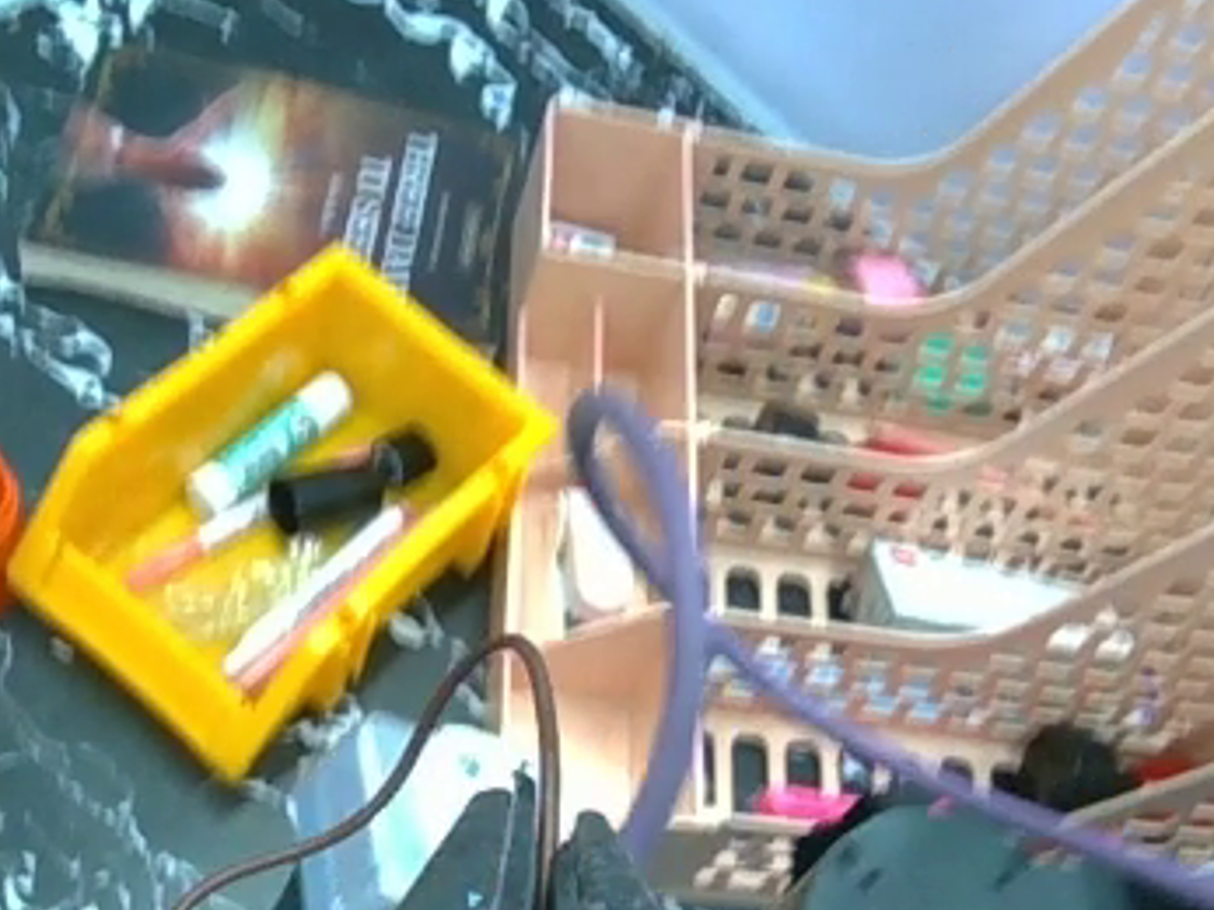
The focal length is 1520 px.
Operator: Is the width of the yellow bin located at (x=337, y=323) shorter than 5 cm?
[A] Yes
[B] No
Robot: [B]
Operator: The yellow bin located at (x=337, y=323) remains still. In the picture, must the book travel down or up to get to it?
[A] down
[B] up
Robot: [A]
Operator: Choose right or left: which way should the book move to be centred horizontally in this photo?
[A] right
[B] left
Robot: [A]
